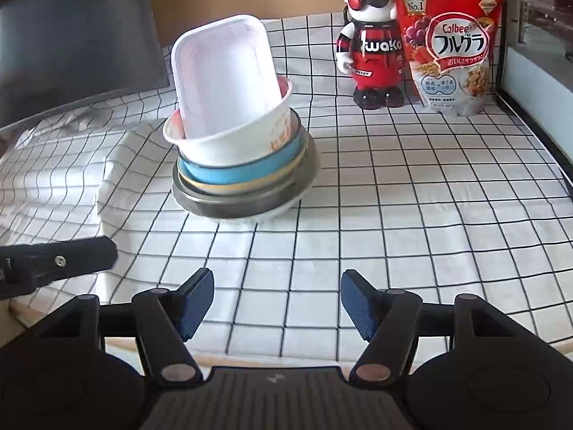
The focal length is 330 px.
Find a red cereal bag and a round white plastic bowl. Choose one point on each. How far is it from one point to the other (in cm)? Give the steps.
Red cereal bag: at (449, 14), depth ~ 43.8 cm
Round white plastic bowl: at (248, 142), depth ~ 31.7 cm
Gap in the image plane ~ 40.3 cm
Depth gap = 43.8 - 31.7 = 12.1 cm
Total distance = sqrt(gap in the image plane**2 + depth gap**2) = sqrt(40.3**2 + 12.1**2) = 42.1 cm
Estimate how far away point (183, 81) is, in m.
0.37
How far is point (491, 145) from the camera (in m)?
0.44
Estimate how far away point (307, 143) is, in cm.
36.9
